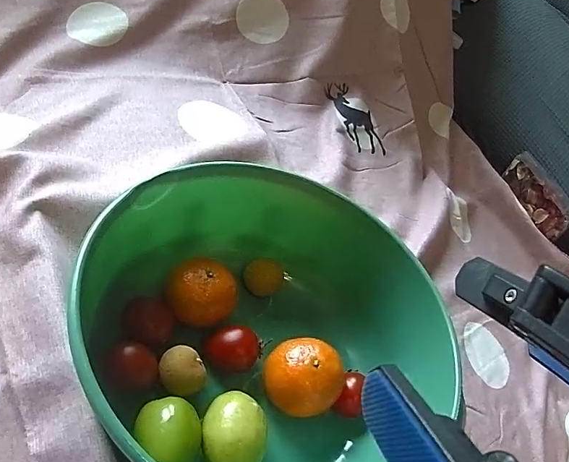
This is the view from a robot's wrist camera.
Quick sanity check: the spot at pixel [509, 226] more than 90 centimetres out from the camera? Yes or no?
No.
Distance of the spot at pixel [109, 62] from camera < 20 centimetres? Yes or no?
No.
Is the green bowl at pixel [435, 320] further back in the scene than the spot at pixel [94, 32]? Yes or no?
No.
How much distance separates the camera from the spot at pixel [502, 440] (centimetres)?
It's roughly 31.3 centimetres from the lens.
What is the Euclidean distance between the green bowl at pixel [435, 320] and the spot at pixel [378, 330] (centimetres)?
The distance is about 4.4 centimetres.
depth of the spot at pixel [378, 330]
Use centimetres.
Its depth is about 27.8 centimetres.
